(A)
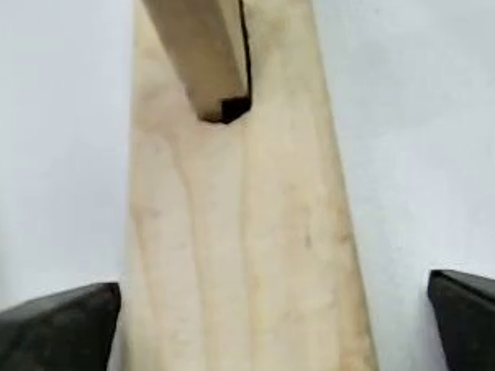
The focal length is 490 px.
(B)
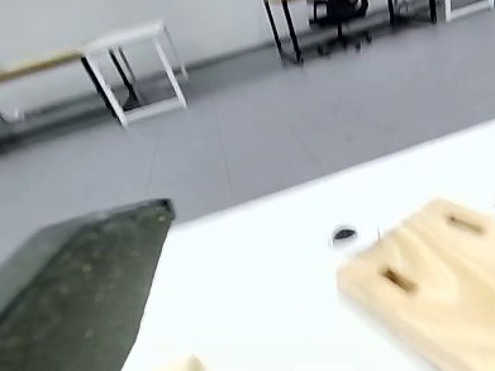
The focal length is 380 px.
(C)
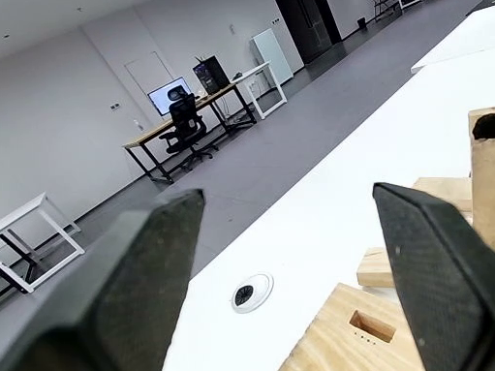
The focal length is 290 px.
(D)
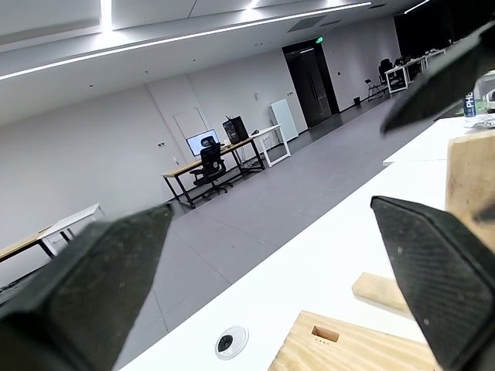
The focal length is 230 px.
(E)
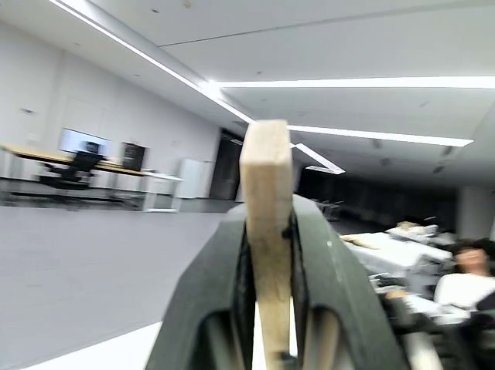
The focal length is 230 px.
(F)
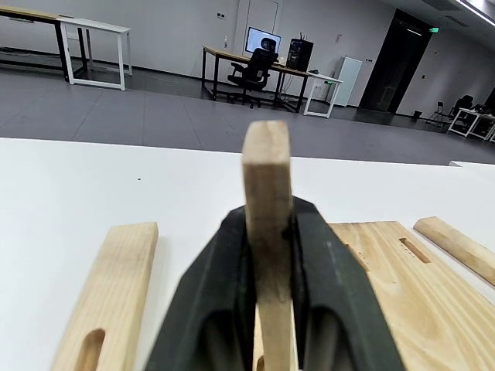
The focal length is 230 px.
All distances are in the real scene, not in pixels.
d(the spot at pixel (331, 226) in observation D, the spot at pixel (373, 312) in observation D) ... 25 cm.
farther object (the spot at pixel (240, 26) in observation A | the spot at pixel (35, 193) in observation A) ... The spot at pixel (35, 193) in observation A.
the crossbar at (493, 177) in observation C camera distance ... 17 cm.
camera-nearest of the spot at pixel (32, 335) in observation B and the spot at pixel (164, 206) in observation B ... The spot at pixel (32, 335) in observation B.
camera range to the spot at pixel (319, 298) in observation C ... 31 cm.
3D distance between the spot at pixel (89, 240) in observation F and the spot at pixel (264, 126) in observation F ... 24 cm.
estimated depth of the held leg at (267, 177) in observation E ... 6 cm.
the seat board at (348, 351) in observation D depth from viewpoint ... 25 cm.
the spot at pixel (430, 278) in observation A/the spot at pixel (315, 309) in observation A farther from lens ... The spot at pixel (430, 278) in observation A.
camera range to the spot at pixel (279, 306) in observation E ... 9 cm.
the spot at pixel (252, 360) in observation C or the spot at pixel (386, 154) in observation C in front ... The spot at pixel (252, 360) in observation C.
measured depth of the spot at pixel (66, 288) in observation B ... 7 cm.
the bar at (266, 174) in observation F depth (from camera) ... 6 cm.
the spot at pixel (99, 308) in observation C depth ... 6 cm.
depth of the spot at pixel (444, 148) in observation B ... 44 cm.
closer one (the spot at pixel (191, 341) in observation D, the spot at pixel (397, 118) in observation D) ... The spot at pixel (397, 118) in observation D.
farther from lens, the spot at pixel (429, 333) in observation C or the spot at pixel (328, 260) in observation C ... The spot at pixel (328, 260) in observation C.
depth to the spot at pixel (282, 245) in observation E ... 7 cm.
